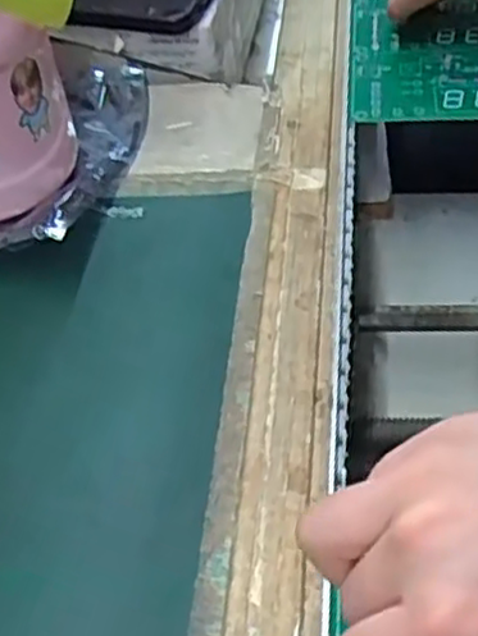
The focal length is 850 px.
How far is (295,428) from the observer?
35.1cm

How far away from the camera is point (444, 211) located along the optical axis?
1.973ft

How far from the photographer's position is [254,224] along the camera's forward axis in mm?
440

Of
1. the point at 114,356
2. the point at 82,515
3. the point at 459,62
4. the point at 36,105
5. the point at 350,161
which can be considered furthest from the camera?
the point at 459,62

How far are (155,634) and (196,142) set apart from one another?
0.289 meters

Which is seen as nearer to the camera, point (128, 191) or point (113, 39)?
point (128, 191)

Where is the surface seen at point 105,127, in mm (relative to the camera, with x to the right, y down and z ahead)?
(-78, -113, 506)

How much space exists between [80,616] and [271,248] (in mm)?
198

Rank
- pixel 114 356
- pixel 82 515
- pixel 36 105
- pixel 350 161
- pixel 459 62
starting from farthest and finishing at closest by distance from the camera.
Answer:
pixel 459 62
pixel 350 161
pixel 36 105
pixel 114 356
pixel 82 515

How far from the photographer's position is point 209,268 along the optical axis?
1.391ft

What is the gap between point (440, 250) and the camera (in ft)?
1.934

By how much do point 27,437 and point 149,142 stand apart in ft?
0.678

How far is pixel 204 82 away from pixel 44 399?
0.779 feet

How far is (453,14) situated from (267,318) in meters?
0.313

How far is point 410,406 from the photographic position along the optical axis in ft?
1.639

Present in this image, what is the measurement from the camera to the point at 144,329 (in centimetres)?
39.9

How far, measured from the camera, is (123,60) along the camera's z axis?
522 mm

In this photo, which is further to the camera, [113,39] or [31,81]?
[113,39]

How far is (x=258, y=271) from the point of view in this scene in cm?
41.7

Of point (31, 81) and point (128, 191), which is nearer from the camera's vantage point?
point (31, 81)

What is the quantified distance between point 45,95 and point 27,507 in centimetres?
21.3

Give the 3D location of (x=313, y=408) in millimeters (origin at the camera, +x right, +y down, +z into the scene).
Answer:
(32, 39, 361)

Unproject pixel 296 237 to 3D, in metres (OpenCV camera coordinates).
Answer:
(0.030, -0.041, 0.431)
